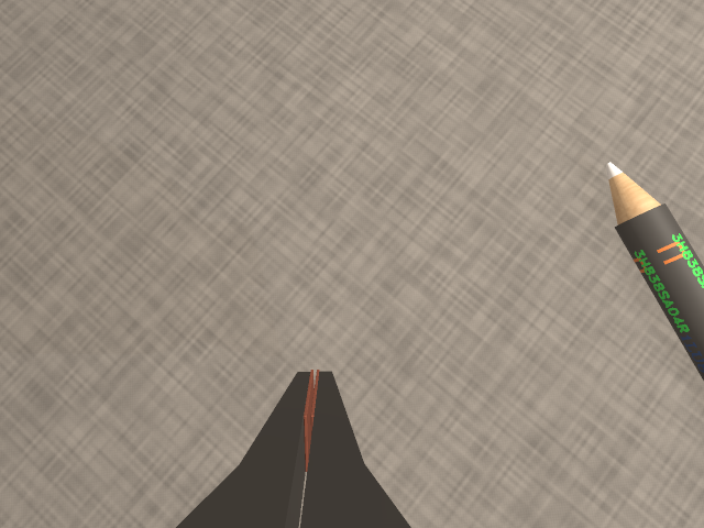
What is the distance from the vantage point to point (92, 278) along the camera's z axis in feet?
0.613

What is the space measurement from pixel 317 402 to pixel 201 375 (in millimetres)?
70

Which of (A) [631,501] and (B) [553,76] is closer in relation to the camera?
(A) [631,501]

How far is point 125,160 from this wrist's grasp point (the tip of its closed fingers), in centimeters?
12.7

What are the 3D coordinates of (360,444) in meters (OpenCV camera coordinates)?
(0.003, 0.066, 0.173)

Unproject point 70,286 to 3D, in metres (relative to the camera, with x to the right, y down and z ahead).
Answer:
(-0.111, 0.009, 0.186)

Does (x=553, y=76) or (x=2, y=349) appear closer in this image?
(x=2, y=349)

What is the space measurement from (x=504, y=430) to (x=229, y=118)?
0.166 m

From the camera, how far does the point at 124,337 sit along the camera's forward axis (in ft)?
0.598

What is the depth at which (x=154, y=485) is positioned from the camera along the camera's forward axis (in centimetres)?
17.1

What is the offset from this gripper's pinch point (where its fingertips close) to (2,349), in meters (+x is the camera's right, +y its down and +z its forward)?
(-0.123, -0.008, 0.032)

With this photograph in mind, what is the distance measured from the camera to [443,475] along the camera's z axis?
171mm

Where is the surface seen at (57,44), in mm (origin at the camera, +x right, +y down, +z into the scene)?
(-130, -97, 208)

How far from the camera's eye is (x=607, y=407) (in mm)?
175

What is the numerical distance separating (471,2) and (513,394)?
0.552ft

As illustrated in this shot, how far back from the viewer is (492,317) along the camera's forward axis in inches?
7.17

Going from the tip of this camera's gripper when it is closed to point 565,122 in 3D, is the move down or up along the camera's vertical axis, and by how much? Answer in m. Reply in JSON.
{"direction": "up", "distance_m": 0.100}

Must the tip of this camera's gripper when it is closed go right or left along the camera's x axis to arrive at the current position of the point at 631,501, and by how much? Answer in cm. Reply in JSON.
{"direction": "right", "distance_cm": 11.1}

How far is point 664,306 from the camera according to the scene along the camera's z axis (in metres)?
0.173

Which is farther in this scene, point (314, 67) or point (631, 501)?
point (314, 67)

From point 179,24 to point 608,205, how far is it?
0.199 metres

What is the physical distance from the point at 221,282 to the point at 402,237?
0.074 metres

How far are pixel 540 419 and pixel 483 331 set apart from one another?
3.7cm

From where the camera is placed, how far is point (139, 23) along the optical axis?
21.0 centimetres

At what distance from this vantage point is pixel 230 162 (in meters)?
0.196
